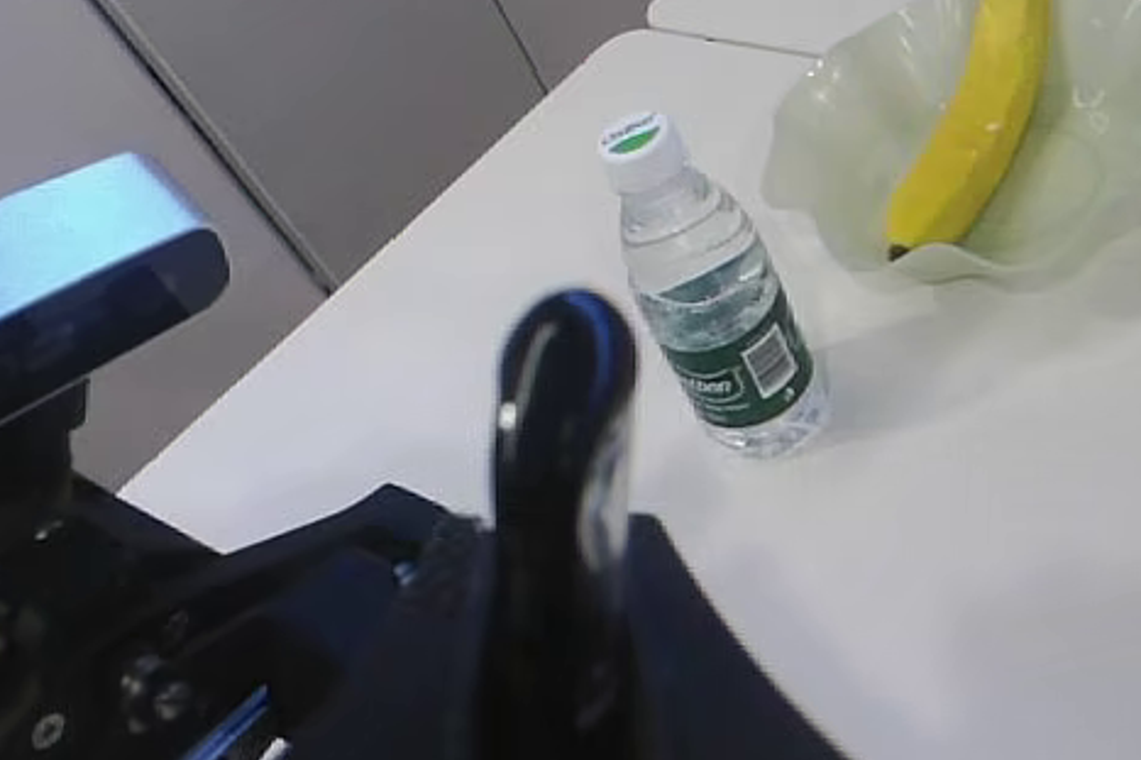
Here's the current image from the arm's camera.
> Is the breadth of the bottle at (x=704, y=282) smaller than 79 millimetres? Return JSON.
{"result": true}
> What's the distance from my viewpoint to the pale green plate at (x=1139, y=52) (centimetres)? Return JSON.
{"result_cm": 60}
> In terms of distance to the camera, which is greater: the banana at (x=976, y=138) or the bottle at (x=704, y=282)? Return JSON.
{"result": "banana"}
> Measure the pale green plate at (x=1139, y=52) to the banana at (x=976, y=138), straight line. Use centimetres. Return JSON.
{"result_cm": 9}
